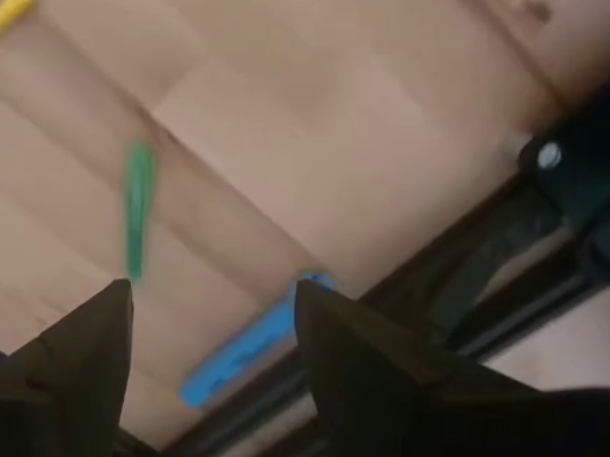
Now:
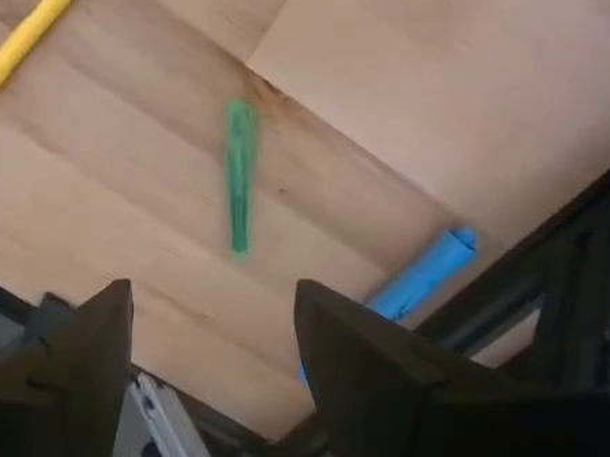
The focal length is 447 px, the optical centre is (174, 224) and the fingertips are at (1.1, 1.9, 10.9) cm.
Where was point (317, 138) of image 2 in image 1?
[208, 183]
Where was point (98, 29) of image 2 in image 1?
[20, 64]
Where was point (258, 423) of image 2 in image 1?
[144, 432]
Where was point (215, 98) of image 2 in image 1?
[121, 139]
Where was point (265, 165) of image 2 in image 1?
[161, 202]
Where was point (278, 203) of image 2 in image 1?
[170, 236]
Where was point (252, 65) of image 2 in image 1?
[156, 116]
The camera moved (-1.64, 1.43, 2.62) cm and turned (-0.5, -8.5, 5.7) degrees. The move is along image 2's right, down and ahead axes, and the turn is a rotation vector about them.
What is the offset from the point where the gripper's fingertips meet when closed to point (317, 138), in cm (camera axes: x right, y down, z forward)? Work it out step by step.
Same point in image 1: (208, 183)
Lens distortion: small
Corrected for the turn = (208, 183) rotated by (0.5, 8.5, -5.7) degrees = (271, 172)
Disparity in x = 271 − 317 = -46 px
Pixels from centre = 271 − 174 = 97 px
Depth = (focal length × move right − pixels from centre × move ahead) / disparity = (447 × (-1.64) − 97 × 2.62) / (-46) = (-733.08 − 254.14) / (-46) = -987.22 / (-46) = 21.5 cm
Right of the camera = (x − centre x) × depth / focal length = (317 − 174) × 21.5 / 447 = 6.9 cm
Down from the camera = (y − centre y) × depth / focal length = (138 − 224) × 21.5 / 447 = -4.1 cm
From the fingertips = (right, down, depth) − fingertips = (6.9, -4.1, 21.5) − (1.1, 1.9, 10.9) = (5.8, -6.0, 10.6) cm
Would closing now pinch that exact spot? no
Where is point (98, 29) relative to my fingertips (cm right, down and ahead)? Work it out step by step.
Same point in image 1: (20, 64)
Lens distortion: small
Corrected for the turn = (20, 64) rotated by (0.5, 8.5, -5.7) degrees = (76, 79)
Disparity in y = 79 − 29 = 50 px
Pixels from centre = 79 − 224 = -145 px
Depth = (focal length × move down − pixels from centre × move ahead) / disparity = (447 × 1.43 − (-145) × 2.62) / 50 = (639.21 − (-379.9)) / 50 = 1019.11 / 50 = 20.4 cm
Right of the camera = (x − centre x) × depth / focal length = (98 − 174) × 20.4 / 447 = -3.5 cm
Down from the camera = (y − centre y) × depth / focal length = (29 − 224) × 20.4 / 447 = -8.9 cm
From the fingertips = (right, down, depth) − fingertips = (-3.5, -8.9, 20.4) − (1.1, 1.9, 10.9) = (-4.6, -10.8, 9.5) cm
Would closing now pinch that exact spot? no
